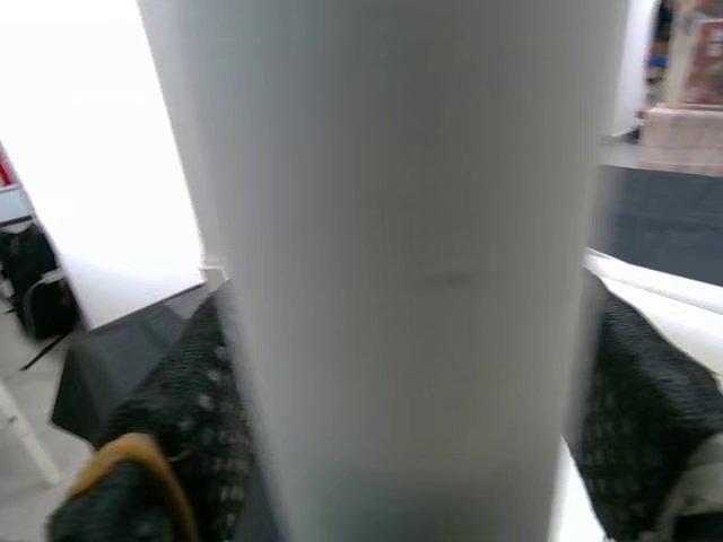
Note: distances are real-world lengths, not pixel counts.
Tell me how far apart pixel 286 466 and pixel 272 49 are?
5.3 cm

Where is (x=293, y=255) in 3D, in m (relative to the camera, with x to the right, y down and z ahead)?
(-0.008, -0.001, 0.054)

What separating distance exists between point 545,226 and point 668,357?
0.095 ft

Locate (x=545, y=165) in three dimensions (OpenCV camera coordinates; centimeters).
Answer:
(2.0, -1.1, 4.9)

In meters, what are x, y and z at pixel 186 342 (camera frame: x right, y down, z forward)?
(-0.026, 0.012, 0.068)

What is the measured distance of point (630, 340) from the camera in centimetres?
6.4

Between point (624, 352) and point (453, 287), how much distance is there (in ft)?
0.099

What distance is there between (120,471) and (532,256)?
5.7 cm

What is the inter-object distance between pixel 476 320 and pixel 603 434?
1.20 inches

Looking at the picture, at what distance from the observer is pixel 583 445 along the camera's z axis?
0.229ft

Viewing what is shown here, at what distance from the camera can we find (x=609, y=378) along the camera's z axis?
0.066m

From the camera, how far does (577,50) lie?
46mm

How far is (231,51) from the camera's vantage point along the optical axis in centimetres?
4.5

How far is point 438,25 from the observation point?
40mm

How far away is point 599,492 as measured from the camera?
2.62 inches

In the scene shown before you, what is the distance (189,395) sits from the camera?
0.200ft

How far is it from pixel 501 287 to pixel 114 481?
5.3cm

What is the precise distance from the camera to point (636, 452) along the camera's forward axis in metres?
0.061
